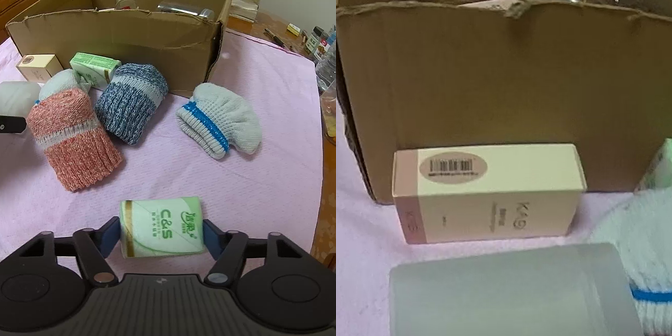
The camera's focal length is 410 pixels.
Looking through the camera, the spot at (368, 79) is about 14.1 cm away.
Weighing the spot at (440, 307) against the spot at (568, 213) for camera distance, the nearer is the spot at (440, 307).
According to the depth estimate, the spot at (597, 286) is 12.9 cm from the camera.
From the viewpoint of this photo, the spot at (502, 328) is 11.8 cm away.
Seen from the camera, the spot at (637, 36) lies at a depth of 13.5 cm.
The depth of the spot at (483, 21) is 12.8 cm.
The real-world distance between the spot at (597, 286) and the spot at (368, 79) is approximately 10.9 cm.
